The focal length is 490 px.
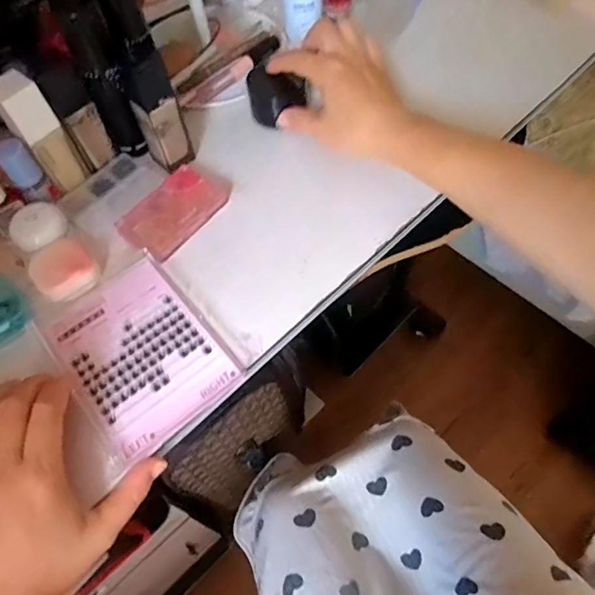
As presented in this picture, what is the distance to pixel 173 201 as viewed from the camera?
0.434 metres

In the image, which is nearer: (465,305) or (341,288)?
(341,288)

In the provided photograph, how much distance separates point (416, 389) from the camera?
4.111 ft

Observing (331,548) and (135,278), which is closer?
(135,278)

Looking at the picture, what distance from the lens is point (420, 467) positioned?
60.8cm

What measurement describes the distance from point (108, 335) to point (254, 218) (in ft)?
0.506

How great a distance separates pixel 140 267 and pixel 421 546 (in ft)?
1.447

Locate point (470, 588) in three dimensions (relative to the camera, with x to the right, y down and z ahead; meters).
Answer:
(0.179, 0.302, 0.512)

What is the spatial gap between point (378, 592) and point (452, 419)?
750 mm

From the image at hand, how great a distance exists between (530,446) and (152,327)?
1.039 meters

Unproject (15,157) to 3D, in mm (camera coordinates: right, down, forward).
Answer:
(-228, -113, 400)

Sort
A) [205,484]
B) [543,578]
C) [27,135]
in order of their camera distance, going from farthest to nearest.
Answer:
[205,484] → [543,578] → [27,135]

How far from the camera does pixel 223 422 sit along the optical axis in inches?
23.28

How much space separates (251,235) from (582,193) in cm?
24.5

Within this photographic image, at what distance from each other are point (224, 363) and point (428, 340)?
943 millimetres

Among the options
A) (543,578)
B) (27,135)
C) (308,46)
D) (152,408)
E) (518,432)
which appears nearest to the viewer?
(152,408)

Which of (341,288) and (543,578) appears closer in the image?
(341,288)

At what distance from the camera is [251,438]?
69.2 cm

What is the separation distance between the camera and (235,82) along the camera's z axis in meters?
0.519

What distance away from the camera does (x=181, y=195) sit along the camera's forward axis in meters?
0.436

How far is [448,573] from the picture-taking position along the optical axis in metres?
0.535

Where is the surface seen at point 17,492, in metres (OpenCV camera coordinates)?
(-0.159, 0.111, 0.281)

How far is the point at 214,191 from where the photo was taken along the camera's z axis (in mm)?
441
